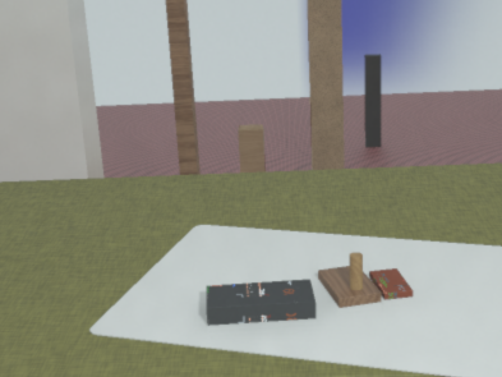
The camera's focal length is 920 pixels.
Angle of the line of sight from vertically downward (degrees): 71
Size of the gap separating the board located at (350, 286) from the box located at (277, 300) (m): 0.022
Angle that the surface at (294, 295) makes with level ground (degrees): 1
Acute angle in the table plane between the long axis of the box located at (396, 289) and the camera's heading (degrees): 7
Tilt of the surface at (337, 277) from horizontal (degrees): 0
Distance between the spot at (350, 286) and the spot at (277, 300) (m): 0.098
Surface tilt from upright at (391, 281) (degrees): 90
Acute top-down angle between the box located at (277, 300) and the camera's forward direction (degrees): 89
